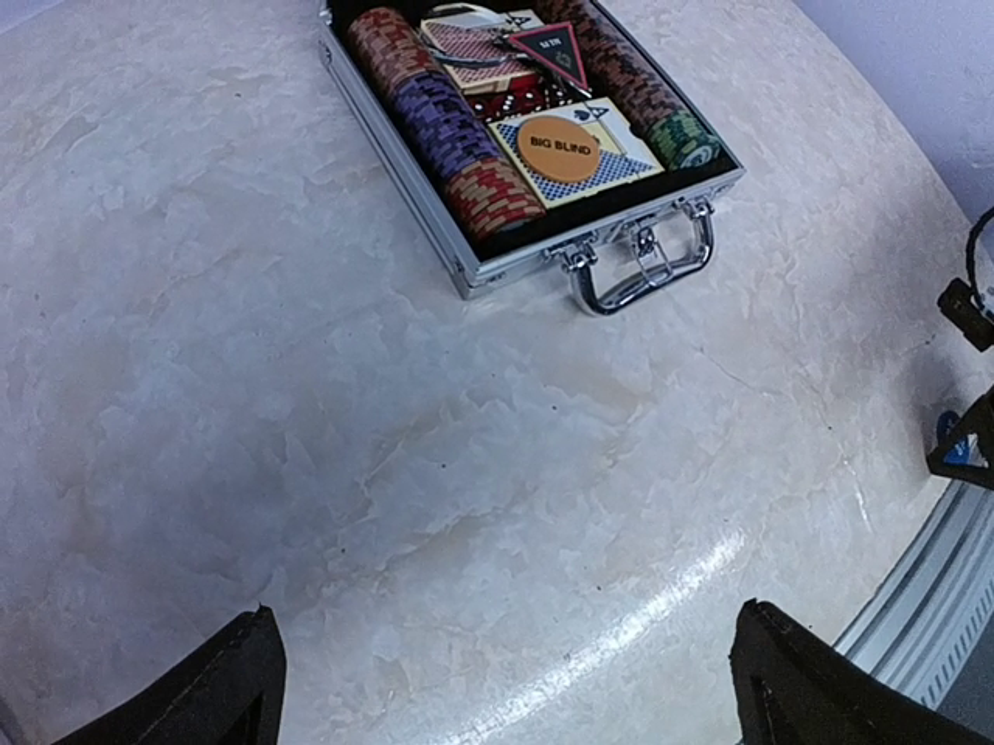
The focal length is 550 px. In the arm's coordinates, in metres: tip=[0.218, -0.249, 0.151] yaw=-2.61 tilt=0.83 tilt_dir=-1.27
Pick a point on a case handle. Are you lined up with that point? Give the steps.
Case handle: pixel (663, 272)
Going straight down, the gripper lands at: (427, 598)
Error right in the picture ≈ 0.128 m
Error up in the picture ≈ 0.168 m
Picture right, in the arm's axes = (cos(yaw), sin(yaw)) = (cos(-2.61), sin(-2.61)) = (-0.862, -0.507)
Picture up, in the arm's axes = (-sin(yaw), cos(yaw)) = (0.507, -0.862)
Move = error right × picture right + error up × picture up = 0.128 × (-0.862, -0.507) + 0.168 × (0.507, -0.862) = (-0.025, -0.210) m
Target = tip + move = (0.218, -0.249) + (-0.025, -0.210) = (0.193, -0.459) m
Distance to move = √((-0.025)² + (-0.210)²) = 0.211 m
Lined up (within 0.02 m)? 0.211 ≥ 0.02, so no
